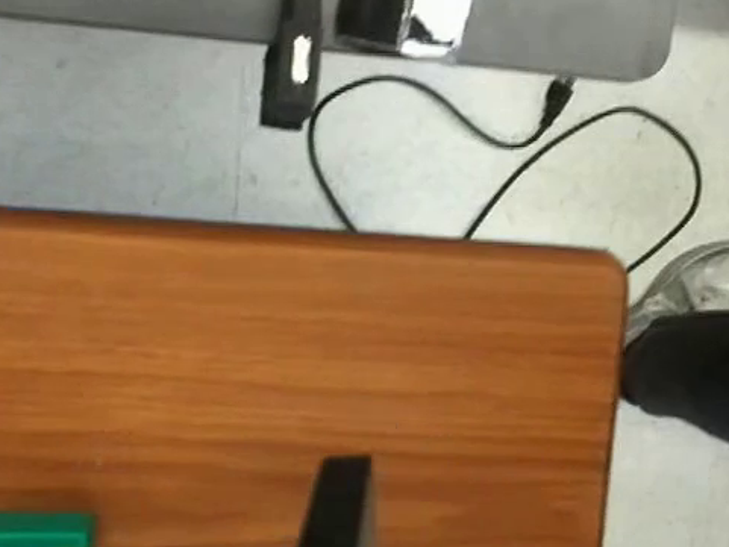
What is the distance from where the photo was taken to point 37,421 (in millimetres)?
496

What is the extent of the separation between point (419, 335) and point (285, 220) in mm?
772

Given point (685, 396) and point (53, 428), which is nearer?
point (53, 428)

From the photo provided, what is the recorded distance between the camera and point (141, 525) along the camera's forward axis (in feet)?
1.656

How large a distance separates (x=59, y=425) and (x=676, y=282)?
3.085 feet

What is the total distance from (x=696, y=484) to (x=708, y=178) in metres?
0.376

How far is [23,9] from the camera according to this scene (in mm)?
501

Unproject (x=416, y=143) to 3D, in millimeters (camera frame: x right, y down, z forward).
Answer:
(60, -146, 1275)

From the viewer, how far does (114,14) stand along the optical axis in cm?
50.4

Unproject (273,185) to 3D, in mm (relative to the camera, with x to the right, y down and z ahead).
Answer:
(-98, -95, 1263)

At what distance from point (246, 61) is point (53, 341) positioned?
79.4 centimetres

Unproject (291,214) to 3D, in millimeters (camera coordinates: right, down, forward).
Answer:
(-78, -64, 1268)

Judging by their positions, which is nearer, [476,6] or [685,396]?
[476,6]

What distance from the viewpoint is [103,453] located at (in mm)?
500

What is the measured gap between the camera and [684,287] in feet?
4.174

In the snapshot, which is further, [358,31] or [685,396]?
[685,396]

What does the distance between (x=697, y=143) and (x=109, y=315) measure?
0.985 meters

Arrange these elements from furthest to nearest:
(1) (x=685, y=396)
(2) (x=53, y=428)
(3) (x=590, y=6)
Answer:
(1) (x=685, y=396) > (3) (x=590, y=6) > (2) (x=53, y=428)

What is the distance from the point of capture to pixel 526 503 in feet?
1.709

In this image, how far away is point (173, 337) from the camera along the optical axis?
0.497 meters

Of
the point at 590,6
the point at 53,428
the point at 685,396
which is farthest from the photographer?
the point at 685,396

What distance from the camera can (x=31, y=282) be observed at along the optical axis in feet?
1.607

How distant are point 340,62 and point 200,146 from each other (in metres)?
0.177
